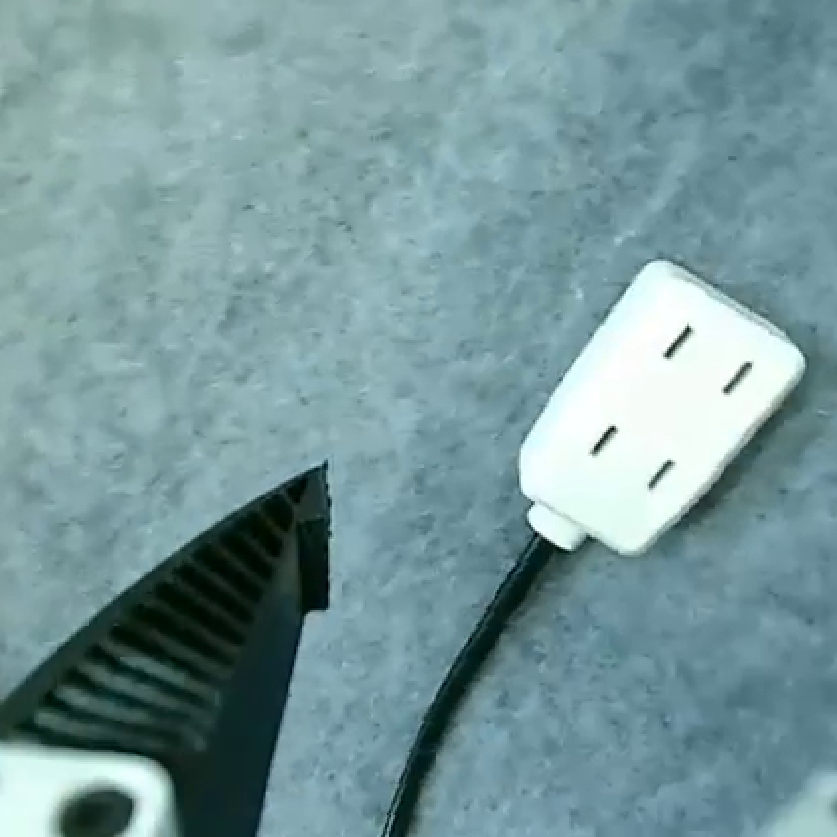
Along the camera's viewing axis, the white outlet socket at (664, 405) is 15.4 cm out.
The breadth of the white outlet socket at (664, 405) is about 3.2 cm.
